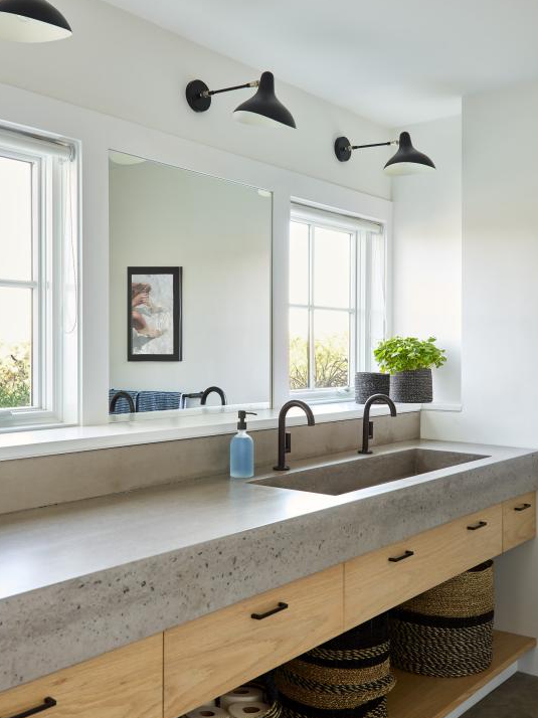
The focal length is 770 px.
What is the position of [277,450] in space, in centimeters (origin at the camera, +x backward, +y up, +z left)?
(-280, -33, -3)

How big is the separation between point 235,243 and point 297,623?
1.55 metres

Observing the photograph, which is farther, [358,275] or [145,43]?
[358,275]

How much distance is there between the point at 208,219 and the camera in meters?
2.86

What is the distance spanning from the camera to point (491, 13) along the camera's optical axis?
8.45 feet

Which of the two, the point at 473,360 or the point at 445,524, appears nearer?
the point at 445,524

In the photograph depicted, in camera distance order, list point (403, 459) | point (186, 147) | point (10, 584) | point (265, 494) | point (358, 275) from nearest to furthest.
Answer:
point (10, 584) < point (265, 494) < point (186, 147) < point (403, 459) < point (358, 275)

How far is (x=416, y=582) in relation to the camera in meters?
2.42

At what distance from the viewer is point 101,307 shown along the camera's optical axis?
8.10ft

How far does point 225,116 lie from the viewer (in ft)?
9.47

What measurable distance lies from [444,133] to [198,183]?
149cm

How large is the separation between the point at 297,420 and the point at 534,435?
108cm

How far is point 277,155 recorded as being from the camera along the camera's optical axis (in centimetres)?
315

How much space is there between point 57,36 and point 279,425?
4.69ft

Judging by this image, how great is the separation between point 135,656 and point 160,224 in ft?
5.11

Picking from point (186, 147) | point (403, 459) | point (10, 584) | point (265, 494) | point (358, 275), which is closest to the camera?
point (10, 584)

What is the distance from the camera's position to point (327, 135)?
11.2 feet

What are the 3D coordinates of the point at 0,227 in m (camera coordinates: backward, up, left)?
(-2.32, 0.39, 0.81)

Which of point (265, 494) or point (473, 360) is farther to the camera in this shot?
point (473, 360)

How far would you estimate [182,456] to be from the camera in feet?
8.02

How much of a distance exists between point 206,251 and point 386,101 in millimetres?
1222

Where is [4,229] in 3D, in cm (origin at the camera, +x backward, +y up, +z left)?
(-233, 39, 80)

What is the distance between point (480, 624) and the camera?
3.01m
